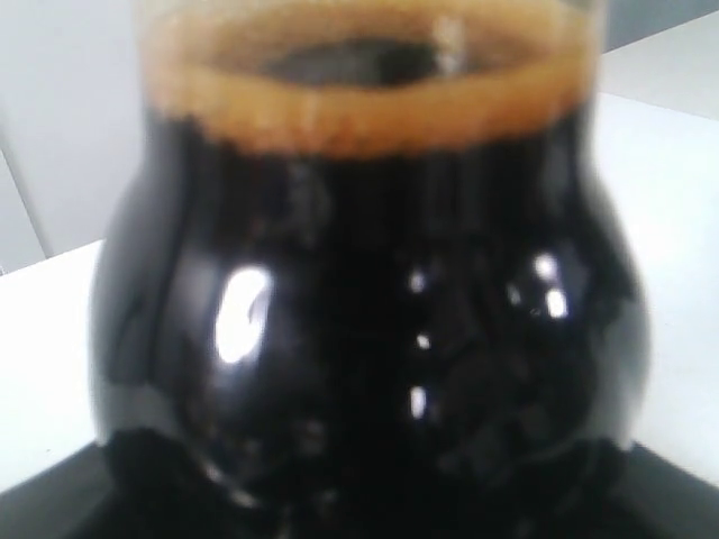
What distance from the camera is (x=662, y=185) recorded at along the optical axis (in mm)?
438

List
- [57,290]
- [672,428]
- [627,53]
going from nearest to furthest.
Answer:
[672,428] < [57,290] < [627,53]

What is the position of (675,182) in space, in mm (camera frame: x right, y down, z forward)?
(252, -50, 443)

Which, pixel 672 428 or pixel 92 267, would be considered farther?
pixel 92 267

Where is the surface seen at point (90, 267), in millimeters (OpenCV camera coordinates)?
(-176, 15, 368)

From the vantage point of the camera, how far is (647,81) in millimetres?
653

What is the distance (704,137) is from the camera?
0.51 metres

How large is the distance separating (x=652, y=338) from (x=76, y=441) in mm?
293

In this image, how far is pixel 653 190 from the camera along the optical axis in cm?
43.4

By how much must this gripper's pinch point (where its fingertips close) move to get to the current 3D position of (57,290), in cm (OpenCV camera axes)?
(-18.9, -0.4, 22.9)

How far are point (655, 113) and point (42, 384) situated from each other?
0.58 m

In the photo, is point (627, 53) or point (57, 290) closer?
point (57, 290)

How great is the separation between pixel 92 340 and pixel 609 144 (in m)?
0.45

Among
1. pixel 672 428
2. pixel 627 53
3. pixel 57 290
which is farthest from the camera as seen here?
pixel 627 53

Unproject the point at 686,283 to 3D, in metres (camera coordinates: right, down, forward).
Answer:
(0.199, 0.023, 0.337)

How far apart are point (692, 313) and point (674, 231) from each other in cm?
9.0

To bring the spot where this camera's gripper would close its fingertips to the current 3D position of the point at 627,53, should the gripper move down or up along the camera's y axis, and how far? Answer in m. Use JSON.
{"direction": "up", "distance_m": 0.295}

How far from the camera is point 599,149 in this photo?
1.632 ft

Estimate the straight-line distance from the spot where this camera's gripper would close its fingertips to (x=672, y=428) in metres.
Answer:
0.20

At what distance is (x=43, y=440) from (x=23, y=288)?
13.3 cm

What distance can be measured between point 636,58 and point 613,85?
0.450 feet

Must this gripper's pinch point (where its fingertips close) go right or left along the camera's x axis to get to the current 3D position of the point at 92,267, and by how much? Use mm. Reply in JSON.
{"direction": "left", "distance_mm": 177}

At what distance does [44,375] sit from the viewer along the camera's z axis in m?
0.29

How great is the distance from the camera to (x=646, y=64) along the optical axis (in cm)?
71.4

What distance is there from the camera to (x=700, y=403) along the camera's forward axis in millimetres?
261

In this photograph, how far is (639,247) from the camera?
0.37 m
